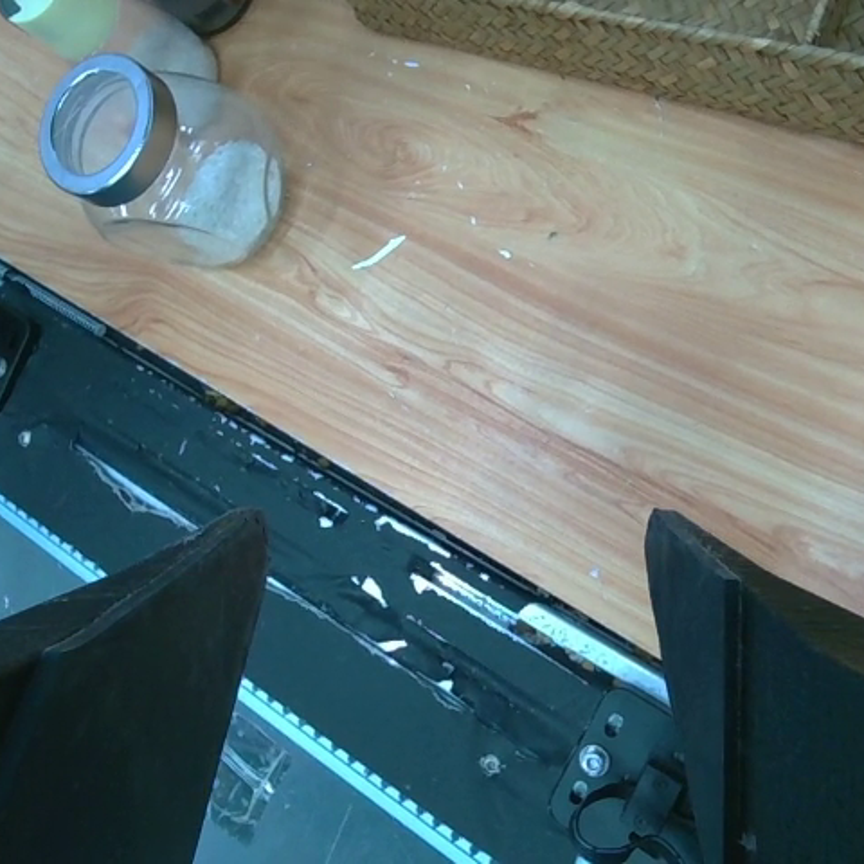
Compared with the jaws, the silver cap is off to the left.
The approach depth from the fingertips to the silver cap is about 273 mm.
